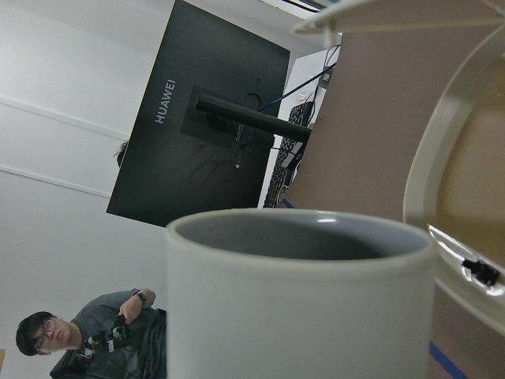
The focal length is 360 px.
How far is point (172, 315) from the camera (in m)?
0.117
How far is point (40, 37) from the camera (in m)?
2.277
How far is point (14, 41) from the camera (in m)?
2.249
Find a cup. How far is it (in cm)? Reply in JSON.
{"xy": [289, 294], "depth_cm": 9.5}
